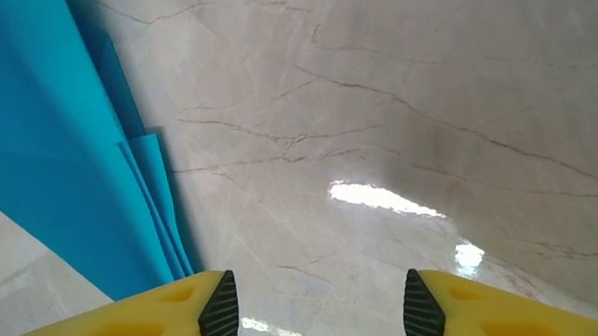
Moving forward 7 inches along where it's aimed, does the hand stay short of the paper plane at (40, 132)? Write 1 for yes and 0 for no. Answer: 0
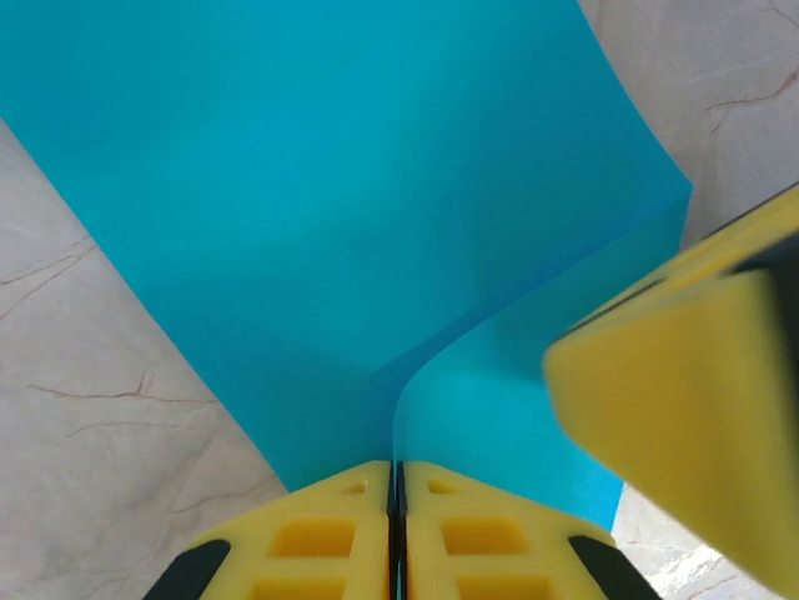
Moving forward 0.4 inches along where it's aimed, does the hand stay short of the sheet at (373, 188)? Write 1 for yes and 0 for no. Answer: 1
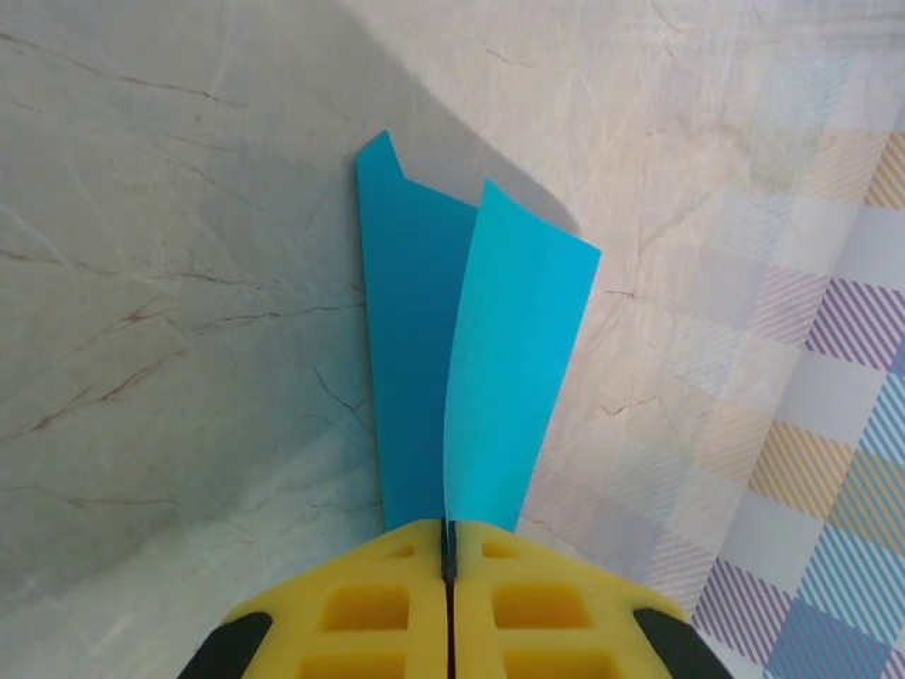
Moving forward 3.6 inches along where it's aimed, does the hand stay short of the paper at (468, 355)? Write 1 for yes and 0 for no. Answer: 0
